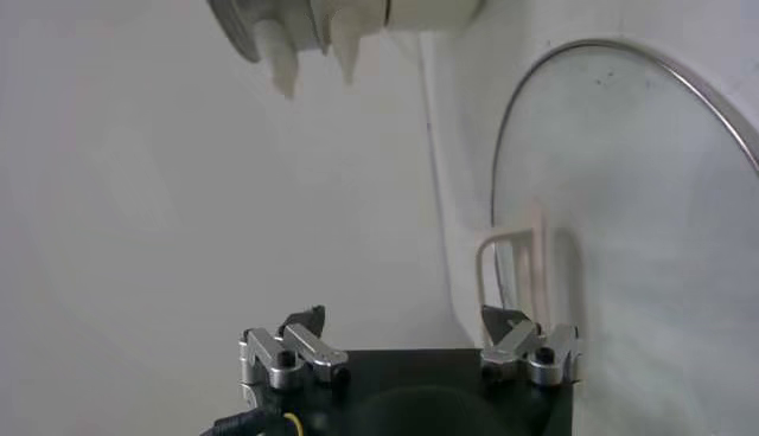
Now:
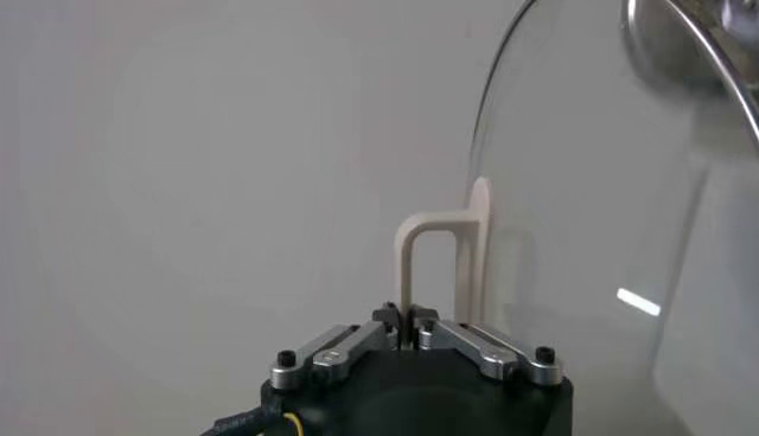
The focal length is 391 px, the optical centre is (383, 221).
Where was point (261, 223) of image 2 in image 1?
[85, 266]
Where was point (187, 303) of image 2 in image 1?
[22, 364]
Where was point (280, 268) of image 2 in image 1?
[111, 304]
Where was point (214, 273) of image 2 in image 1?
[46, 325]
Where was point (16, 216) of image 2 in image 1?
out of view
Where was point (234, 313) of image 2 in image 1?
[73, 361]
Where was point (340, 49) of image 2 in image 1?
[125, 107]
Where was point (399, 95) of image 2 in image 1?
[182, 134]
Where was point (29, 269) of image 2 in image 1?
out of view
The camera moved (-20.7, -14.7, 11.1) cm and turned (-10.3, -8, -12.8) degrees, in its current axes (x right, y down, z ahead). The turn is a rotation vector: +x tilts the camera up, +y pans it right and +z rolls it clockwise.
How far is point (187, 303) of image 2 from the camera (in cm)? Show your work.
In image 1: (22, 364)
Lens distortion: small
With the camera's turn undone = (22, 364) rotated by (10.3, 8, 12.8) degrees = (108, 213)
Disparity in y = 213 − 303 = -90 px
Pixels from centre = 213 − 221 = -8 px
Depth = (focal length × move down − pixels from centre × move ahead) ÷ disparity = (391 × (-14.7) − (-8) × 11.1) ÷ (-90) = (-5747.7 − (-88.8)) ÷ (-90) = -5658.9 ÷ (-90) = 62.9 cm
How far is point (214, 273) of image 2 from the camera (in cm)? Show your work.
In image 1: (46, 325)
Lens distortion: small
With the camera's turn undone = (46, 325) rotated by (10.3, 8, 12.8) degrees = (130, 184)
Disparity in y = 184 − 273 = -89 px
Pixels from centre = 184 − 221 = -37 px
Depth = (focal length × move down − pixels from centre × move ahead) ÷ disparity = (391 × (-14.7) − (-37) × 11.1) ÷ (-89) = (-5747.7 − (-410.7)) ÷ (-89) = -5337 ÷ (-89) = 60.0 cm
